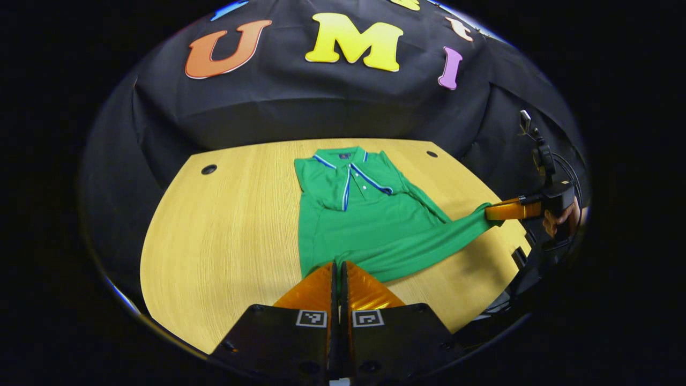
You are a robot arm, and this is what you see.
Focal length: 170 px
<question>How far into the scene is the green polo shirt @ (369, 225), counting from the camera?
A) 32 cm
B) 15 cm
C) 7 cm</question>
<answer>A)</answer>
<question>At what distance from the camera does the light wooden table @ (224, 231) appear?
A) 26 cm
B) 7 cm
C) 11 cm
D) 17 cm</question>
<answer>A)</answer>
<question>Tell me the distance between the camera and pixel (464, 137).
A) 48 cm
B) 19 cm
C) 30 cm
D) 77 cm</question>
<answer>D)</answer>
